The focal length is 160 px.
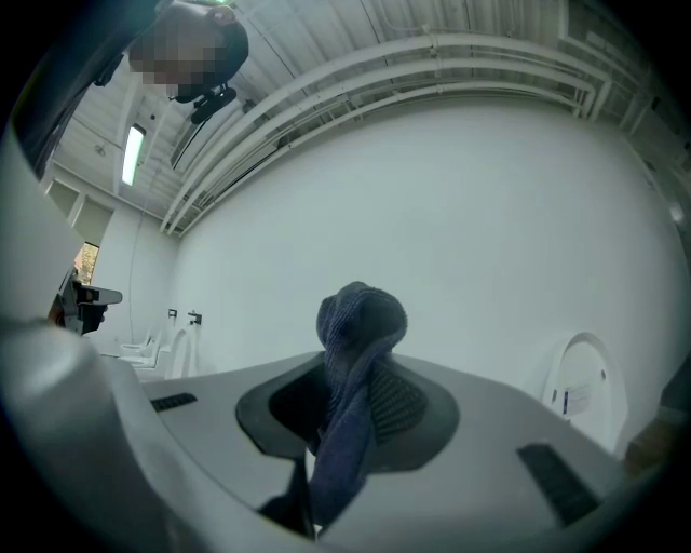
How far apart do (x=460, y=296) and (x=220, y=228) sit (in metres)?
2.009

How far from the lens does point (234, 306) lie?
0.955m

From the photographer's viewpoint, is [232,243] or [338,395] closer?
[338,395]

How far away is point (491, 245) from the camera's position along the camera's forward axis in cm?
46.7

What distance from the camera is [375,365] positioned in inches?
3.49

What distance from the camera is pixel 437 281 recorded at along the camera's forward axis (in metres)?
0.520

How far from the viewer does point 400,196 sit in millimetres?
675

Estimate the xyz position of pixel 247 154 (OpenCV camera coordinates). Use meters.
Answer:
(-0.964, -1.111, 1.227)

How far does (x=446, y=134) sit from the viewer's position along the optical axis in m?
0.667

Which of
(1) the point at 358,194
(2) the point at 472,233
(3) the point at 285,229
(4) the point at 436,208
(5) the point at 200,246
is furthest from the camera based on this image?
(5) the point at 200,246

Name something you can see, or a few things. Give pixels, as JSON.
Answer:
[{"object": "cloth", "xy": [355, 355]}]

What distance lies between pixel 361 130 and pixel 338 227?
830mm

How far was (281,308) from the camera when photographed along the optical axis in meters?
0.772

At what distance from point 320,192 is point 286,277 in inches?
20.48

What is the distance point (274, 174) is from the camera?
1.238 meters

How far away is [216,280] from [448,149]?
6.069 ft

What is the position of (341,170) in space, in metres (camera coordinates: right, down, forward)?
(-0.042, -0.605, 0.891)
